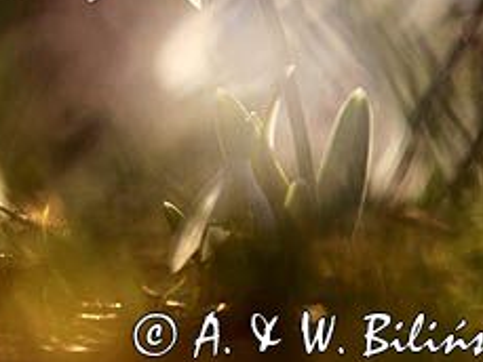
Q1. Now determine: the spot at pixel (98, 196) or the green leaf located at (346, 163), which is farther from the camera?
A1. The spot at pixel (98, 196).

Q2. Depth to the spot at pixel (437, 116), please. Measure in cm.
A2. 45.8cm.

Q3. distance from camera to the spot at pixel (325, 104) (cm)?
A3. 48.2cm.

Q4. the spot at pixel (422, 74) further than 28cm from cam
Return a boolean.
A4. True

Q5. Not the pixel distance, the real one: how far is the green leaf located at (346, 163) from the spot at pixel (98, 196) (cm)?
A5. 8.6cm.

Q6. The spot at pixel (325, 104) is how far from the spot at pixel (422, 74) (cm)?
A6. 2.2cm.

